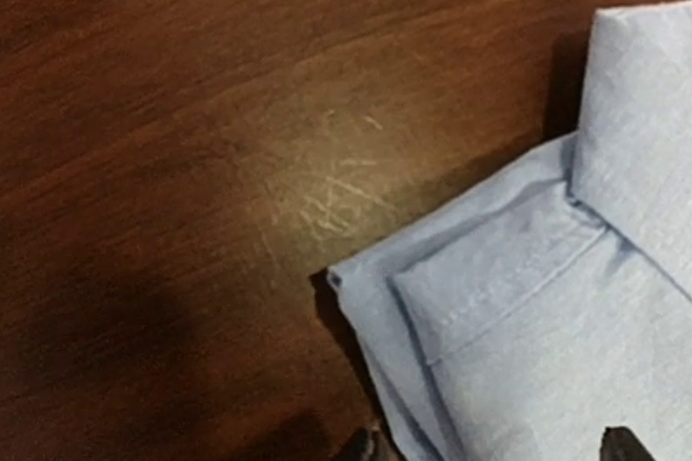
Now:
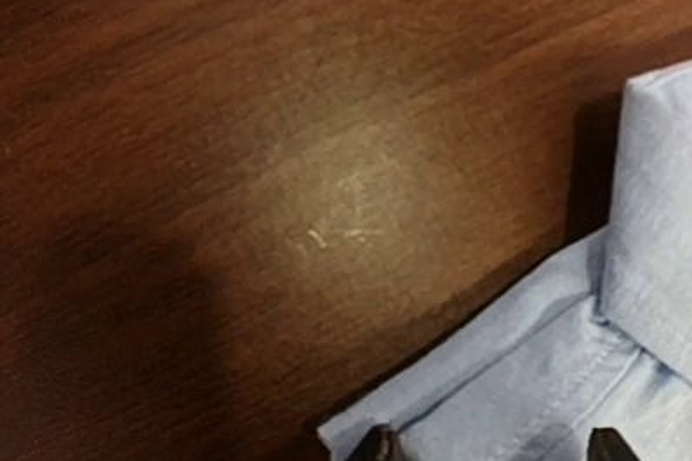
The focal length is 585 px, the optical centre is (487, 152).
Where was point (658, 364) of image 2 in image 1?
[621, 240]
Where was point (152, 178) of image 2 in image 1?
[202, 61]
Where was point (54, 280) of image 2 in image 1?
[108, 139]
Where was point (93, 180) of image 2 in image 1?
[151, 59]
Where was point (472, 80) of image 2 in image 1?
[467, 8]
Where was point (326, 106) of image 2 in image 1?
[348, 17]
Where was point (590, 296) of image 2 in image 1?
[562, 181]
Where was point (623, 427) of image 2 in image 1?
[590, 293]
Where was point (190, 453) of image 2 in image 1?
[208, 296]
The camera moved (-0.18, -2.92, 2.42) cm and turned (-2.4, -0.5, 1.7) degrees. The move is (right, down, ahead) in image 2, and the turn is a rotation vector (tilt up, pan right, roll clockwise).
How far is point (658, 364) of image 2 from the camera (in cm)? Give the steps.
In image 1: (621, 240)
Lens distortion: too large to triangulate
Depth: about 11.3 cm
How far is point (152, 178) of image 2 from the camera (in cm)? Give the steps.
In image 1: (202, 61)
Lens distortion: too large to triangulate
Depth: about 9.9 cm
